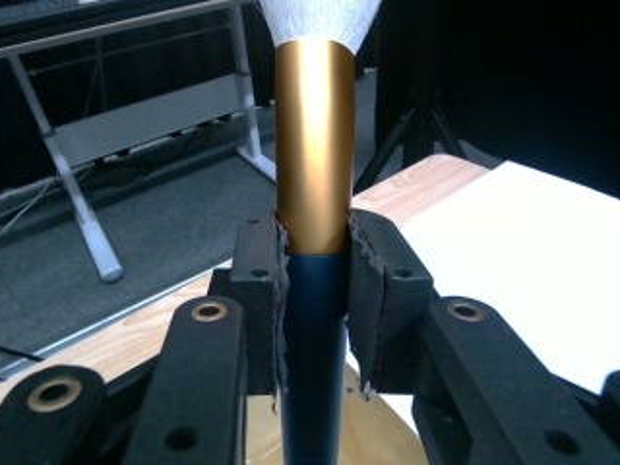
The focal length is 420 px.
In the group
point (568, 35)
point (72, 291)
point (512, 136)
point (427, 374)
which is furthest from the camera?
point (72, 291)

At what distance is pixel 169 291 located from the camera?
1.289 meters

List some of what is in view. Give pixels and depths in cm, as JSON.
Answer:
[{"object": "brush", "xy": [314, 291], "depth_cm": 9.5}]

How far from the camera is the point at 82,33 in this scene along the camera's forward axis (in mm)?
891

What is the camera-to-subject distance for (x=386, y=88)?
5.026ft

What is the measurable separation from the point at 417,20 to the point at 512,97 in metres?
0.370

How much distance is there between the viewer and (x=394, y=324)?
77 mm

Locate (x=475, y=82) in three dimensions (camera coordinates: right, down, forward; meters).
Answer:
(0.472, -0.431, 1.247)

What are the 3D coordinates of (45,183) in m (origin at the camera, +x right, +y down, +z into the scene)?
(-1.221, -0.228, 1.835)

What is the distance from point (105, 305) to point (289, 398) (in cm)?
132.5

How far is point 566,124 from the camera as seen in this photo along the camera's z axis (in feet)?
3.517

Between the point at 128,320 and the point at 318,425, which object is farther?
the point at 128,320

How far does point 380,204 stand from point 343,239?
1.433 ft

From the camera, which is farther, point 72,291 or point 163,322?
point 72,291

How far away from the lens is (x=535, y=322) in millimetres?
352

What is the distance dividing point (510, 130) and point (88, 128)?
53.48 inches

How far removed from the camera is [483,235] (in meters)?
0.440

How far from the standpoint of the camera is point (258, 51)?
2.128 metres
